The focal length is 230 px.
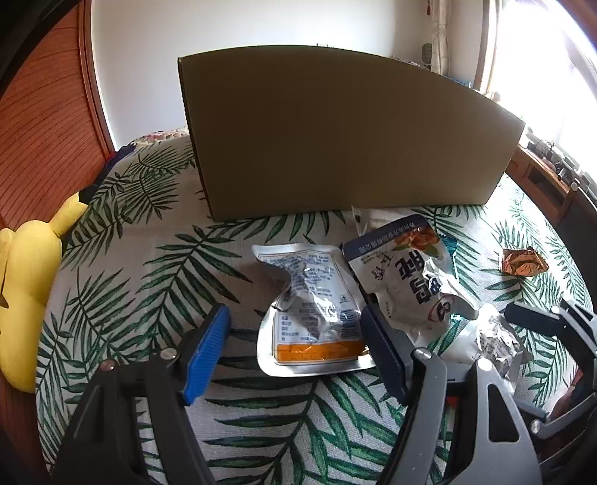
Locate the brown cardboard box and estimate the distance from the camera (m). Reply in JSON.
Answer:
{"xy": [336, 130], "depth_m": 0.123}

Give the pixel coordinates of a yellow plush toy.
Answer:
(22, 282)

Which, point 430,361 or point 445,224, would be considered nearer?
point 430,361

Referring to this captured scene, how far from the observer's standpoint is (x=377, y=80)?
3.84 inches

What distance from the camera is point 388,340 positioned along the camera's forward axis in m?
0.083

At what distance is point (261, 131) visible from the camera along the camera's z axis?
0.385 feet

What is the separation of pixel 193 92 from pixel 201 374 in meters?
0.131

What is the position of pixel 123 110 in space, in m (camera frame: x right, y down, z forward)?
(-1.423, -1.128, 1.221)

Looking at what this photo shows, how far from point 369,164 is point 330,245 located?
63 mm

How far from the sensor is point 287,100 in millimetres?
104

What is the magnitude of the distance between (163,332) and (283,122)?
0.138m

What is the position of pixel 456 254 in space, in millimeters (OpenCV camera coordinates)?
(132, 6, 157)

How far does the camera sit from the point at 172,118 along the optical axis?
147.7cm

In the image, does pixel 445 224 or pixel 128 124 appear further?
pixel 128 124

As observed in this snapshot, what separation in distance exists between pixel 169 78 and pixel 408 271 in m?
2.001

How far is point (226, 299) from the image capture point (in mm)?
128

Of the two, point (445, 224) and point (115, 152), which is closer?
point (445, 224)

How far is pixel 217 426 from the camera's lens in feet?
0.266

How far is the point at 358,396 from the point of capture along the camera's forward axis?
0.311 ft
